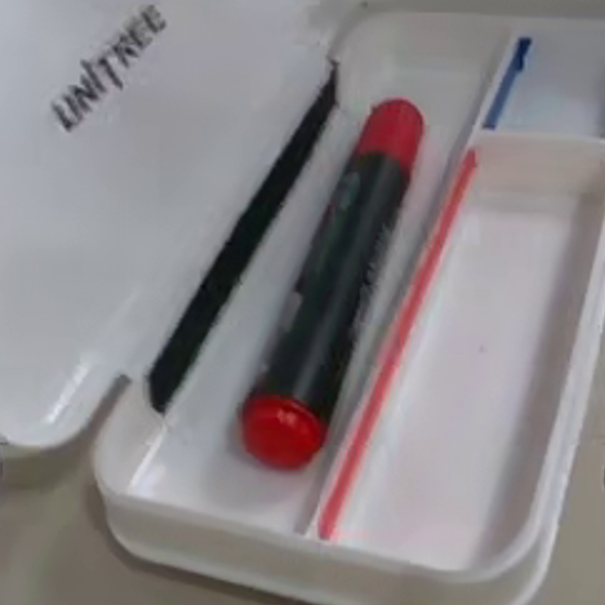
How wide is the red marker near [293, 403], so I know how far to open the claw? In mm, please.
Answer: 16 mm.
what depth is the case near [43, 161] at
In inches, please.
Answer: 8.3 in.
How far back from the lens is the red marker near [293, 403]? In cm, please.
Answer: 19.8 cm.
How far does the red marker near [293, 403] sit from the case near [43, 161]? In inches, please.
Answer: 3.0 in.
